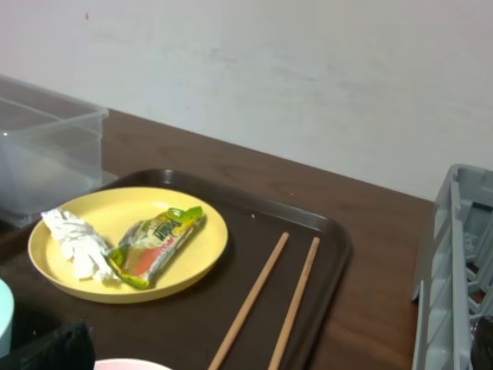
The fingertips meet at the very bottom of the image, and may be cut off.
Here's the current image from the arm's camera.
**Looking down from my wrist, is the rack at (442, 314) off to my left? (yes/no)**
no

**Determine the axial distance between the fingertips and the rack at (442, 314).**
13.2 centimetres

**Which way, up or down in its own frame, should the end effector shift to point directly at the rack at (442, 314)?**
down

